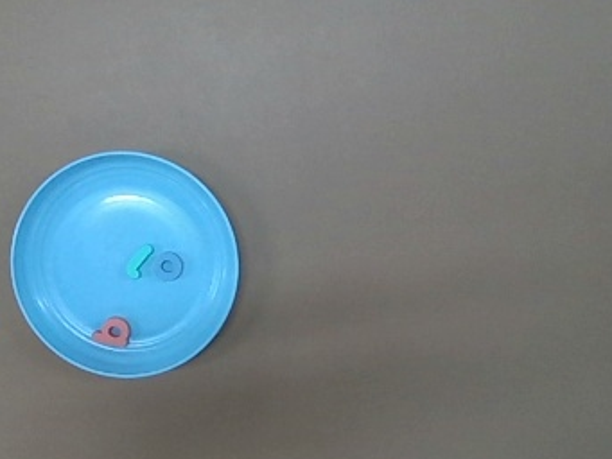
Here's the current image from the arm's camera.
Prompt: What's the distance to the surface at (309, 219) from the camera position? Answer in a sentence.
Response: The surface at (309, 219) has a depth from the camera of 61.4 centimeters.

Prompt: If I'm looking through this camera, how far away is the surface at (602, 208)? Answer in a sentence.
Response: The distance from the camera to the surface at (602, 208) is 63.4 centimeters.

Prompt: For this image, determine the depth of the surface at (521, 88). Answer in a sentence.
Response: Seen from the camera, the surface at (521, 88) lies at a depth of 61.7 centimeters.

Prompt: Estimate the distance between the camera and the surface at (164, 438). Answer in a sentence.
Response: The photo places the surface at (164, 438) at a depth of 62.4 centimeters.

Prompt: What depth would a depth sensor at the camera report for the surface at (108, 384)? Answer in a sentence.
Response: In this image, the depth of the surface at (108, 384) is roughly 61.5 centimeters.

